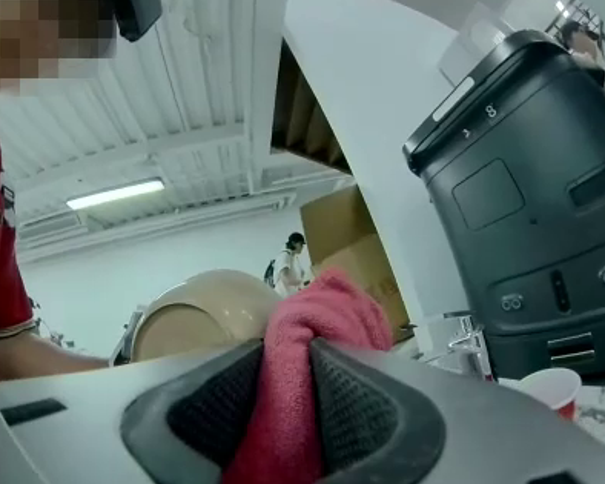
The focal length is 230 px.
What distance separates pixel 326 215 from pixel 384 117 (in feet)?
1.829

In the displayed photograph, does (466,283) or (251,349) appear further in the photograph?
(466,283)

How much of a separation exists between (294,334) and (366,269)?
0.921 m

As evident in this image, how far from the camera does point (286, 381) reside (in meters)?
0.099

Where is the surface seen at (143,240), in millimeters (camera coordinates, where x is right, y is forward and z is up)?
(-2659, 3389, -5)

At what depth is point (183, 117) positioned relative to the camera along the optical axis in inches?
76.32

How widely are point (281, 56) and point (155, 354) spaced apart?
211.7 centimetres

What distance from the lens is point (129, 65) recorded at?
1233 mm

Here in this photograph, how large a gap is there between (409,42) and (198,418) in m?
2.223

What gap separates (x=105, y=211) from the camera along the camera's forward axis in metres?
2.833

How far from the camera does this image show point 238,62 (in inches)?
62.60

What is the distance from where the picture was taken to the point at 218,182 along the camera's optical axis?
10.602ft

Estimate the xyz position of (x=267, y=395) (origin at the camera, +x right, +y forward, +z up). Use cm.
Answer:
(-1.5, 9.8, -7.3)

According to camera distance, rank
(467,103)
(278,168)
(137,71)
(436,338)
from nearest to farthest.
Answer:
(467,103), (436,338), (137,71), (278,168)

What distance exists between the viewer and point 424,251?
2.566ft

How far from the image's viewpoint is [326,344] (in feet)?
0.340

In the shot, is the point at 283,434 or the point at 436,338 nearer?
the point at 283,434
